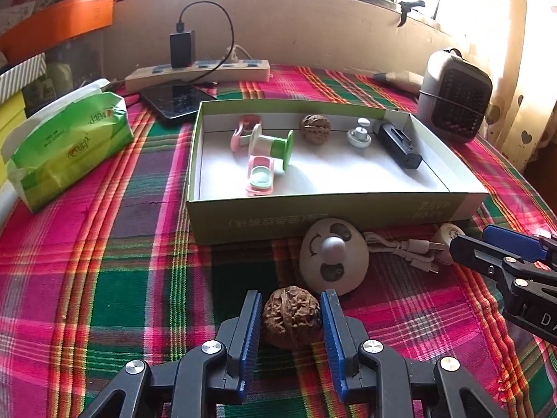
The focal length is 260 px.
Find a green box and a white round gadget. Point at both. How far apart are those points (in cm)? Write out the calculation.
Green box: pixel (336, 178), depth ≈ 21.0 cm
White round gadget: pixel (333, 258), depth ≈ 13.2 cm
Offset across the image ≈ 6.0 cm
Depth offset = 21.0 − 13.2 = 7.8 cm
Distance = √(offset across the image² + depth offset²) = √(6.0² + 7.8²) = 9.8 cm
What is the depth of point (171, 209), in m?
0.17
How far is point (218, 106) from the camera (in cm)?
21.9
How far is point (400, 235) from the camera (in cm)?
17.9
